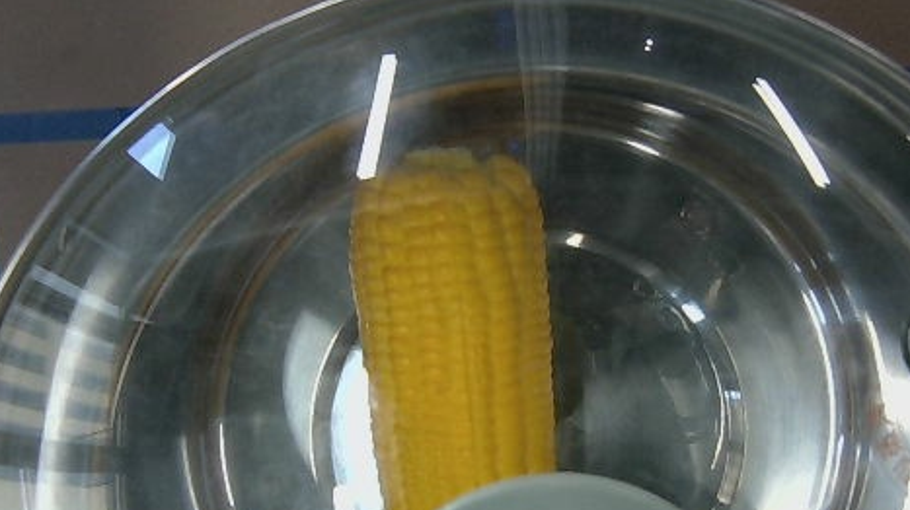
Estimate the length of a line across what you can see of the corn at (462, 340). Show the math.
True size ≈ 4.8 cm
Opposite edges: (364, 352), (550, 331)
Apparent size = √((550 - 364)² + (352 - 331)²) = 187 px
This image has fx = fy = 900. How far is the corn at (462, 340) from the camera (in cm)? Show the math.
Distance from the camera = focal length × true size / apparent size = 900 × 4.8 / 187 = 23.1 cm
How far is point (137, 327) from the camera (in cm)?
19.2
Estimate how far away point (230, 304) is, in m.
0.232
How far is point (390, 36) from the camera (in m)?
0.173
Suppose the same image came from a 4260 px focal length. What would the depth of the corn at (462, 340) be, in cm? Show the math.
Distance from the camera = focal length × true size / apparent size = 4260 × 4.8 / 187 = 109.3 cm
